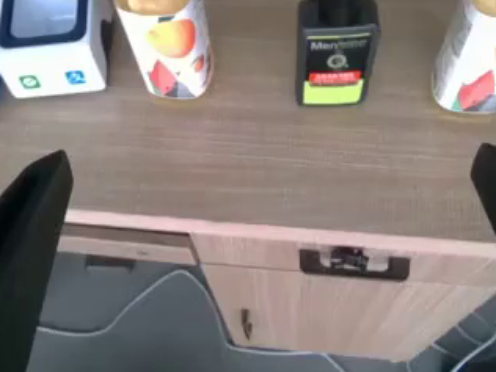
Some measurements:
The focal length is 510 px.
From the lens, the juice bottle near (159, 13) is about 38.2 cm away.
Measured point to point, the small black bottle near (336, 44) and the juice bottle near (159, 13) are 13.8 cm apart.
Of the pair the surface at (173, 109) and the small black bottle near (336, 44), the one farther out is the surface at (173, 109).
Along the optical axis, the surface at (126, 96) is offset behind the surface at (220, 209) by 6.7 cm.
Relative to the surface at (39, 124), the surface at (82, 273) is further back by 64.9 cm.
Going straight from the surface at (333, 207) to the surface at (126, 96) covers 23.5 cm.
